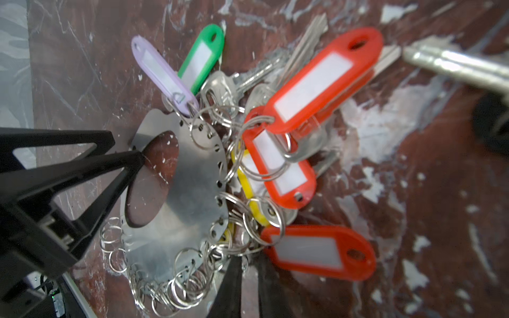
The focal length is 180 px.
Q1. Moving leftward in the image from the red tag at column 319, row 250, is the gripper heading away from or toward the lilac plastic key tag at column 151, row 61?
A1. toward

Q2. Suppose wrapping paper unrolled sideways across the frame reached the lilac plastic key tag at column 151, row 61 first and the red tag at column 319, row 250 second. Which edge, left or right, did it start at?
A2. left

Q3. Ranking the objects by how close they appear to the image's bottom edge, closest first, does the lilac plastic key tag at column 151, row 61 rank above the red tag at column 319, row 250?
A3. no

